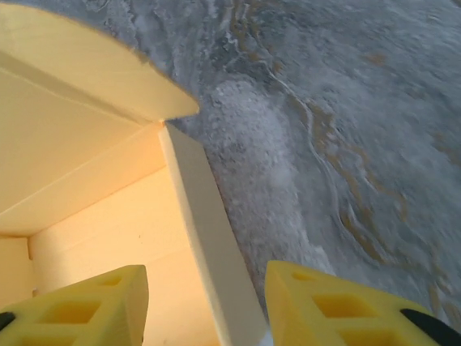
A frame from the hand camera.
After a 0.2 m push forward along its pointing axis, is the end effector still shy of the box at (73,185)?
no
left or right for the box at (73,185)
Left, I think.
